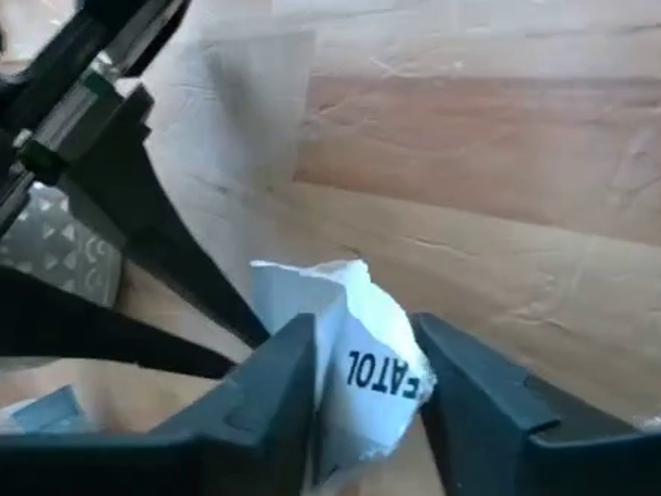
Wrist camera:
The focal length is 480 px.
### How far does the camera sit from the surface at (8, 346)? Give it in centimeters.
10.7

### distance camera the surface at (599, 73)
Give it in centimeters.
9.2

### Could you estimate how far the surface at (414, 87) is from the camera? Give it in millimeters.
118

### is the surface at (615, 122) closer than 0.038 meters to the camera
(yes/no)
no

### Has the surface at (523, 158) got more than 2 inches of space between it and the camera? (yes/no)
yes

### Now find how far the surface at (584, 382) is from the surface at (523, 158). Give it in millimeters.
46

